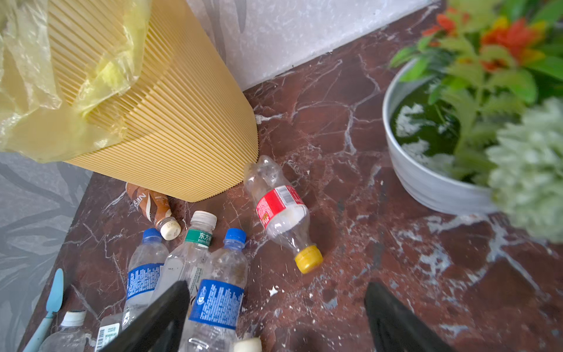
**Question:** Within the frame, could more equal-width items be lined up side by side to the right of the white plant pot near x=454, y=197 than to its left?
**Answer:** no

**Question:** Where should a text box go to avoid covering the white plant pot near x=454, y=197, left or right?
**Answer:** left

